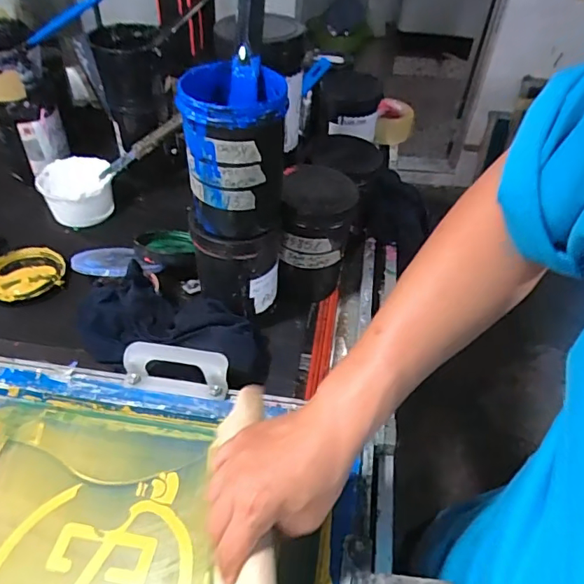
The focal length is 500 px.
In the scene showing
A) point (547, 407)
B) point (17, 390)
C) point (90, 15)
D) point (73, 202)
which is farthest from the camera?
point (547, 407)

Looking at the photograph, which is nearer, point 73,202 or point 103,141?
point 73,202

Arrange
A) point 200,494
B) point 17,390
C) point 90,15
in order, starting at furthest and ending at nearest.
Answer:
point 90,15, point 17,390, point 200,494

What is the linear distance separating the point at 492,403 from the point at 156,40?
1.207 meters

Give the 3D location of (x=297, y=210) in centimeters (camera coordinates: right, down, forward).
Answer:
(0.7, -10.0, 61.4)

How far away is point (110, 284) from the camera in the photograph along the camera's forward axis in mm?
665

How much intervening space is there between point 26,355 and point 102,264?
0.152 m

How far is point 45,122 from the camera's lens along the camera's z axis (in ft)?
2.736

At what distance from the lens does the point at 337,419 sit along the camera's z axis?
364mm

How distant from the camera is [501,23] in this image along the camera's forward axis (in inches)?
78.12

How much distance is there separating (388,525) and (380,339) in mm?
215

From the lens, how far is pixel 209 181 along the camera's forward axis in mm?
518

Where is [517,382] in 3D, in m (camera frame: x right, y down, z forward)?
(0.620, 0.250, 1.378)

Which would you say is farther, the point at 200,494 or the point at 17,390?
the point at 17,390

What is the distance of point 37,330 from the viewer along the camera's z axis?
2.224ft

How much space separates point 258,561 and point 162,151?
744mm

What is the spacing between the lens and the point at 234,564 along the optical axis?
36.2cm

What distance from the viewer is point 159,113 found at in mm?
837

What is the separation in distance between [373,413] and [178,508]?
0.830 ft

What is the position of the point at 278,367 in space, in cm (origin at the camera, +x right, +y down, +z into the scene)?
(-1.8, 9.8, 65.1)

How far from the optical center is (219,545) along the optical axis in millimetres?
365

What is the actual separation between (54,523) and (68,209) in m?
0.491

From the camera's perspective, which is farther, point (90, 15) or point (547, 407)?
point (547, 407)
